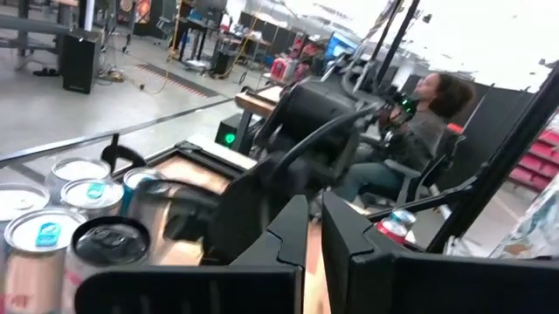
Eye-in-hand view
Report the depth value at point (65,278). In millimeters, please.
207
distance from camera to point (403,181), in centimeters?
180.0
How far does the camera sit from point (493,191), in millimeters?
629
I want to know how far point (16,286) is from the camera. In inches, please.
8.5
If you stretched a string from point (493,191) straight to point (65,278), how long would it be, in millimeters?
764
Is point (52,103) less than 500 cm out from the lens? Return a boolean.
true
